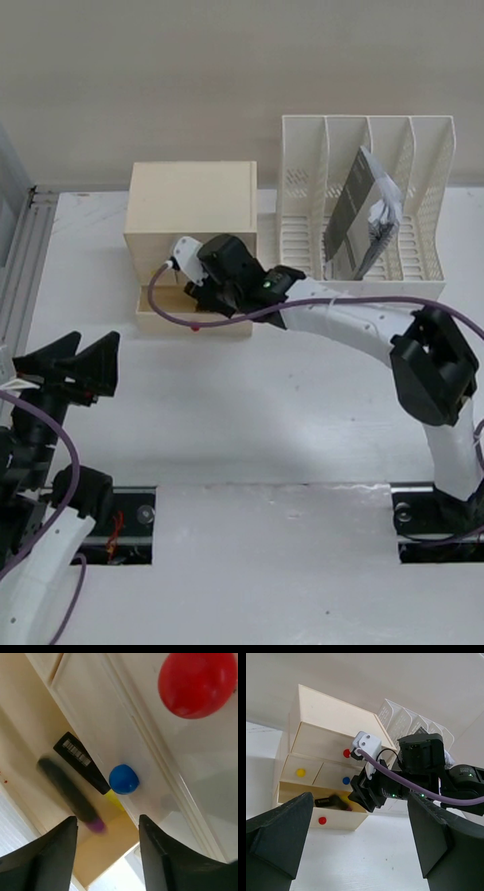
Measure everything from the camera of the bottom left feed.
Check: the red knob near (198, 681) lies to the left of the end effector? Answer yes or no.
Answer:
no
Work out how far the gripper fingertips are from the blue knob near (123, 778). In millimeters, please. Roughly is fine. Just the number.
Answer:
31
